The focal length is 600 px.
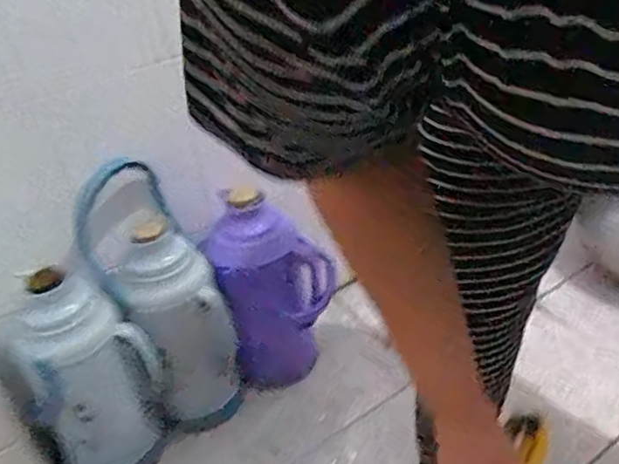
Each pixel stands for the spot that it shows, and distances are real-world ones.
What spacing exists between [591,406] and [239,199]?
0.676 meters

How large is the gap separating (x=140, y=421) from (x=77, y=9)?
601 millimetres

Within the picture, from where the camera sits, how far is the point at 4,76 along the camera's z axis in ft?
2.387

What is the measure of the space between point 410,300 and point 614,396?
0.620 metres

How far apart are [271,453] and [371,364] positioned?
23.6cm

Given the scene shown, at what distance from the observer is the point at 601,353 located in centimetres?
103.7

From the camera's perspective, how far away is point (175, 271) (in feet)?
2.972

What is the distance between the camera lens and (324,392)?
1064 millimetres

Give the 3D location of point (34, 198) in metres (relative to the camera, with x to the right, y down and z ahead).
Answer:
(-0.357, -0.044, 0.797)

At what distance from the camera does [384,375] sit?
41.70 inches

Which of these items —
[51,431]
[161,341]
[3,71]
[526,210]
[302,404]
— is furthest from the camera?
[302,404]

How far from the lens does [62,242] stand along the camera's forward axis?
32.98 inches

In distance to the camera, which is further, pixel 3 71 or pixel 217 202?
pixel 217 202

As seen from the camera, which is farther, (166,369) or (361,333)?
(361,333)

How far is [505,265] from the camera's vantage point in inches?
22.50

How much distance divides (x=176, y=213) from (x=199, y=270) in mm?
94

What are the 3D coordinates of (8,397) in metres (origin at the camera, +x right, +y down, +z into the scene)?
(-0.373, 0.205, 0.762)

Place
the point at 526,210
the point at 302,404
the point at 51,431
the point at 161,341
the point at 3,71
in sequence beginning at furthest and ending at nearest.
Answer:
the point at 302,404 > the point at 161,341 > the point at 51,431 > the point at 3,71 > the point at 526,210

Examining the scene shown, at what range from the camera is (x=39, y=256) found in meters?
0.813

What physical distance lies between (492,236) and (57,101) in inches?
23.10

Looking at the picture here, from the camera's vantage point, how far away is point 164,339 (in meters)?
0.927

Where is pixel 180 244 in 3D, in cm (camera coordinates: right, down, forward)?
(-19.4, 1.9, 91.4)

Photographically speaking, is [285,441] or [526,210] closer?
[526,210]
